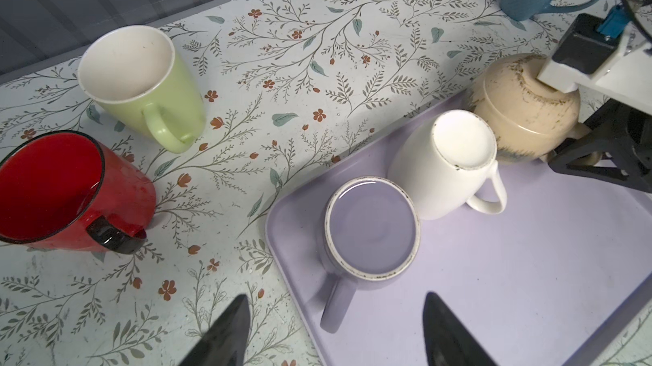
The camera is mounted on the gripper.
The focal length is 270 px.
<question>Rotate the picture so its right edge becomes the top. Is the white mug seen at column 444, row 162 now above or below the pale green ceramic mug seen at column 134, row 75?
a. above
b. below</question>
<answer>a. above</answer>
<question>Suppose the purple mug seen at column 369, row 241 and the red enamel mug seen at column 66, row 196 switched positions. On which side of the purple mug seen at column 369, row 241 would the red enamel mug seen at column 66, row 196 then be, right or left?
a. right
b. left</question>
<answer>a. right</answer>
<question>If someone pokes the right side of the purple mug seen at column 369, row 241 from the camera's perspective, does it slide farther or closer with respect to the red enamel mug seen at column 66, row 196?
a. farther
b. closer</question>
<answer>b. closer</answer>
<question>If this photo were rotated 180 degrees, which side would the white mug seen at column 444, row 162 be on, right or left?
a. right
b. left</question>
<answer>b. left</answer>
